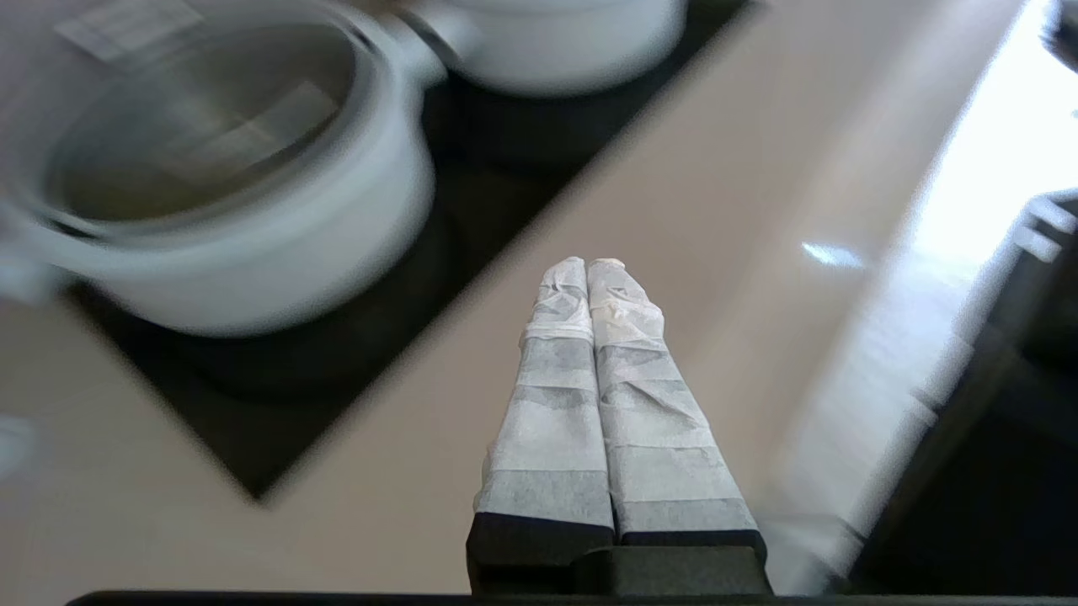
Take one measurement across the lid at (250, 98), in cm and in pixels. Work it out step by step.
Actual size ≈ 28.6 cm
Endpoints: (46, 200), (362, 44)
Apparent size = √((362 − 46)² + (200 − 44)²) = 352 px
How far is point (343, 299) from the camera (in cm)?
49.9
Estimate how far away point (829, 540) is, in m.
0.371
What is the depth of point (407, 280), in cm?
50.8
